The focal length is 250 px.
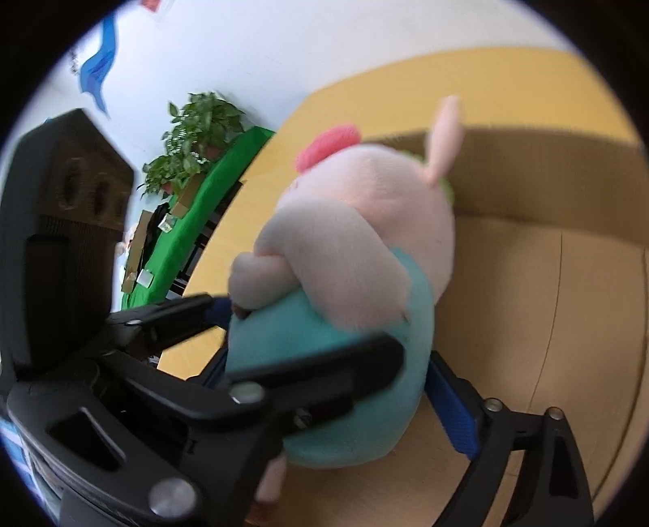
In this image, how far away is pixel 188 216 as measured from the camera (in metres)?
0.822

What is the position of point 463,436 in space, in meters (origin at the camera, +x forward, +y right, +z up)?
(0.066, 0.048, -0.055)

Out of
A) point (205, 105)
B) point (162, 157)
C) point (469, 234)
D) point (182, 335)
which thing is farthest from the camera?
point (162, 157)

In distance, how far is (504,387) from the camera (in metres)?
0.101

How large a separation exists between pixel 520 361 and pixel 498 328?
2.5 cm

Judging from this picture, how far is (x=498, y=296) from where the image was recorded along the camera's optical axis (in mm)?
124

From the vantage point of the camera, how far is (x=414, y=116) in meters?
0.263

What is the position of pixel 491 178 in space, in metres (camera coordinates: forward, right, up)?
(0.125, 0.106, 0.066)

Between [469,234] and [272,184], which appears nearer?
[469,234]

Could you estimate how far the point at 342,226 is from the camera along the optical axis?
82mm

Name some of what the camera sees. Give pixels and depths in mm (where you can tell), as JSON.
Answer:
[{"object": "pig", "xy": [357, 250], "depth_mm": 81}, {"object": "yellow table", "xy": [466, 85]}, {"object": "box floor", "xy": [547, 304]}]

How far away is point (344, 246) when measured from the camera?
8.1cm

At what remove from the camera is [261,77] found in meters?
0.616

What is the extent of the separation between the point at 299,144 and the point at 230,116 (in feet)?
2.072

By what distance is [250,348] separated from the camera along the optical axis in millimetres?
89

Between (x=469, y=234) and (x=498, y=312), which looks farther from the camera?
(x=469, y=234)

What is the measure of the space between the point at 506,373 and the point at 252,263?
0.140 metres

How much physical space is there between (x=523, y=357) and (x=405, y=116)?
318 mm
